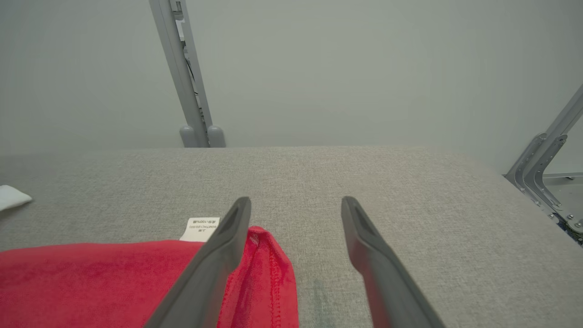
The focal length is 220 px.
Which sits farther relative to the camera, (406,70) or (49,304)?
(406,70)

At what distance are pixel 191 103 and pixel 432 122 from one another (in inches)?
24.14

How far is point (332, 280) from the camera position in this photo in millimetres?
155

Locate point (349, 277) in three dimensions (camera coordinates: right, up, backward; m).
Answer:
(0.040, -0.066, -0.157)

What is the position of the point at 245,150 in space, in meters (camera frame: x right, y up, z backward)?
(-0.062, 0.042, -0.302)

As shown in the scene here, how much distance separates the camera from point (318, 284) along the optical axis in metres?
0.152

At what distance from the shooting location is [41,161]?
27.0cm

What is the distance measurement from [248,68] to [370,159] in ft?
1.198

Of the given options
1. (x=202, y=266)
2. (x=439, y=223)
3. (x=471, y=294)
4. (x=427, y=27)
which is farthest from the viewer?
(x=427, y=27)

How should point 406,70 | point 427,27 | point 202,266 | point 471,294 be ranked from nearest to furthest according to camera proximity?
point 202,266
point 471,294
point 427,27
point 406,70

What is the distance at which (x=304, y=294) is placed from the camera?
0.482 ft

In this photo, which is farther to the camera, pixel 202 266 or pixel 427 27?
pixel 427 27

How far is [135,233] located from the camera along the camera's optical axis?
17.9 centimetres

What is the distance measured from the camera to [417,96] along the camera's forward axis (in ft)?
1.766

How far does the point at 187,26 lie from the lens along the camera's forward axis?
442 millimetres

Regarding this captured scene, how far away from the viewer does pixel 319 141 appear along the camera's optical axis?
2.040ft

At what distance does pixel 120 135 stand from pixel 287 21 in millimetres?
506

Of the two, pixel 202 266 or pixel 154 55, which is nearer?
pixel 202 266

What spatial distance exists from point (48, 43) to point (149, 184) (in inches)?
20.17

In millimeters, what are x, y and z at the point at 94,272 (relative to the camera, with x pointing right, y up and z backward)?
(-126, -58, -140)

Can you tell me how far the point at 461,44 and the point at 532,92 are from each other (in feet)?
0.825

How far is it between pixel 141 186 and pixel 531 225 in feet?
1.258

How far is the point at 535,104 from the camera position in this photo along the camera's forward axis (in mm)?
545
